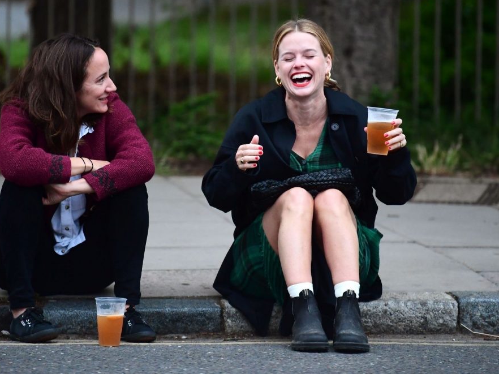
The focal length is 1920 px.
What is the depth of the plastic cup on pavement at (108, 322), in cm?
721.5
